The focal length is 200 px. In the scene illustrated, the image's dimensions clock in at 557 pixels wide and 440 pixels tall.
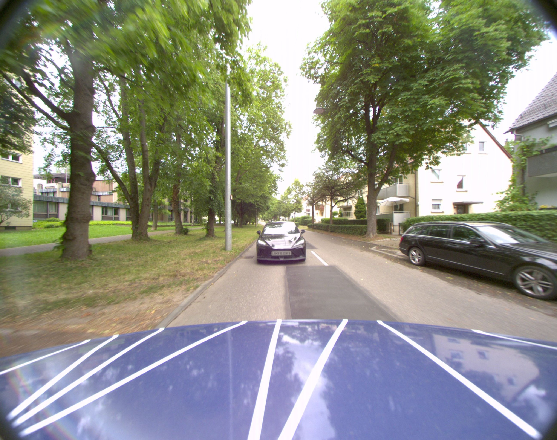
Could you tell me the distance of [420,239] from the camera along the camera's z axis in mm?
6459

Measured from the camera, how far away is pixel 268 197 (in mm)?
40029

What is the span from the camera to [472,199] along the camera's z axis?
1909 centimetres

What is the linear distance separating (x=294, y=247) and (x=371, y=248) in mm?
6459

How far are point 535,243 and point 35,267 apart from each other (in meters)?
14.5

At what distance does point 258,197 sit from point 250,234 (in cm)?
1279

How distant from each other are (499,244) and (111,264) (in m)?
12.1

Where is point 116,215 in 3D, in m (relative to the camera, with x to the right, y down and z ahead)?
(-30.00, -1.20, 36.04)

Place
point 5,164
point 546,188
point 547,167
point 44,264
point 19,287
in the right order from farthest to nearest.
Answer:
point 5,164
point 546,188
point 547,167
point 44,264
point 19,287

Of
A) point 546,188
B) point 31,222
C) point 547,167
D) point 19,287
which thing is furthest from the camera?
point 31,222

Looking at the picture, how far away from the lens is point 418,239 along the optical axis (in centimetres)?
648

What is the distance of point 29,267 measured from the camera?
250 inches

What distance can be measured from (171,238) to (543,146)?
24.3m

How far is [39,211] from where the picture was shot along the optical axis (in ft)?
85.9

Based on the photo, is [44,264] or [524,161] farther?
[524,161]

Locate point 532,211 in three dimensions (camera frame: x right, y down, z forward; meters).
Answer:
(12.25, -0.54, 9.48)

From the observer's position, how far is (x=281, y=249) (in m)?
6.52

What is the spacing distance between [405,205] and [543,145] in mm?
10261

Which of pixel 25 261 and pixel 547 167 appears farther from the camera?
pixel 547 167

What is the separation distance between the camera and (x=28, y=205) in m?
19.0

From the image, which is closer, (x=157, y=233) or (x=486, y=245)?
(x=486, y=245)

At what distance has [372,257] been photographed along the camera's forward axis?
8.54 metres

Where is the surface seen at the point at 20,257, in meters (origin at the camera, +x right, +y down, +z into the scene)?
(-10.81, 1.49, 8.17)
